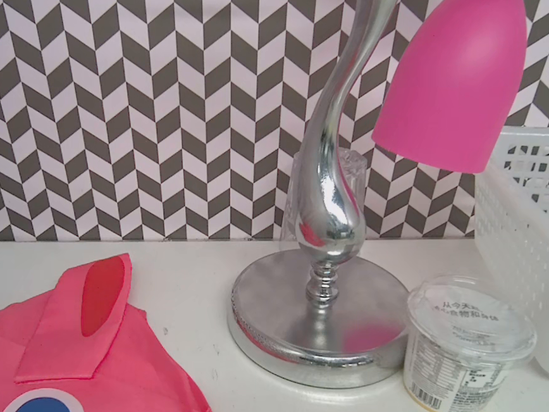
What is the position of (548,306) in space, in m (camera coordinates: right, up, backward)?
(0.173, -0.064, -0.311)

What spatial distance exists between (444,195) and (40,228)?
44.4 cm

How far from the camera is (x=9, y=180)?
1.399ft

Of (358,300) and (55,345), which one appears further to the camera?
(358,300)

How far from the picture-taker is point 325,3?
1.332ft

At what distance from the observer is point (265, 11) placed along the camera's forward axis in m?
0.403

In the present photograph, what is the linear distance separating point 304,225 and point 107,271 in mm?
178

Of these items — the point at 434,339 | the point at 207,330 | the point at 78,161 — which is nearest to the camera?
the point at 434,339

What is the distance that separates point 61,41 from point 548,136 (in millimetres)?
475

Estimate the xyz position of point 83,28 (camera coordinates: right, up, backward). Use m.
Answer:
(-0.176, 0.153, -0.382)

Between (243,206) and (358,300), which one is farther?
(243,206)

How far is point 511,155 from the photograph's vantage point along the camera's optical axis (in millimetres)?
484

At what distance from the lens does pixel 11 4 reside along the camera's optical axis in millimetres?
367

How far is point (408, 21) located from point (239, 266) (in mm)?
258

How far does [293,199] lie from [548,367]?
0.203 metres

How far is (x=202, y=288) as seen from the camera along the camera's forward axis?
363 mm

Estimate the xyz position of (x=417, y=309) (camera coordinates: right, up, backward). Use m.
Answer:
(0.083, -0.060, -0.274)

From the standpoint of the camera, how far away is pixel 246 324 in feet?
0.985

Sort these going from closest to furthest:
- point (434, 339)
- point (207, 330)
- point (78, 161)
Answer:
1. point (434, 339)
2. point (207, 330)
3. point (78, 161)

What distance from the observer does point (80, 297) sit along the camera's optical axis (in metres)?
0.322

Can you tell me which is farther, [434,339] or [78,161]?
[78,161]

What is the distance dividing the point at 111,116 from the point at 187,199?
0.370ft

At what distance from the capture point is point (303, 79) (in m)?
0.431
